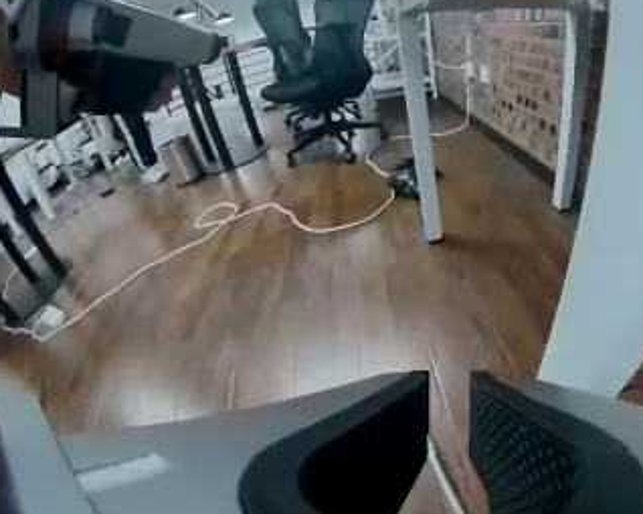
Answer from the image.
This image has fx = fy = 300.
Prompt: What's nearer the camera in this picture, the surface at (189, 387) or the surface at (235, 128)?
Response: surface at (189, 387)

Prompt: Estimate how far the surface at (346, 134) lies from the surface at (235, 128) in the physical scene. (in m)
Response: 1.73

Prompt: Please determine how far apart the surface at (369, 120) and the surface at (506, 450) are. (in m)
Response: 2.51

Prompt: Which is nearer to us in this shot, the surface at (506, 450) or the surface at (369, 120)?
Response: surface at (506, 450)

